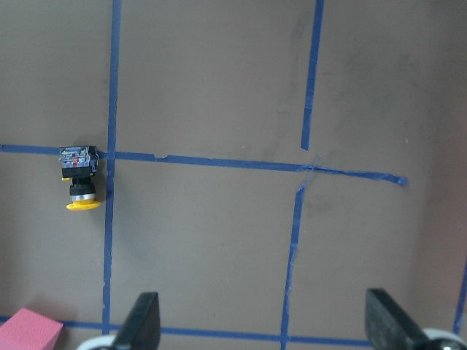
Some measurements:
Q1. how much to nudge the hand left or right for the pink cube
Use cm.
A1. left by 27.4 cm

Q2. In gripper-forward terms, how far away is the pink cube from the tips (cm)?
A2. 24.5 cm

Q3. by how far is the pink cube above or below the gripper axis in the wrist cam image
Use cm.
A3. down by 16.5 cm

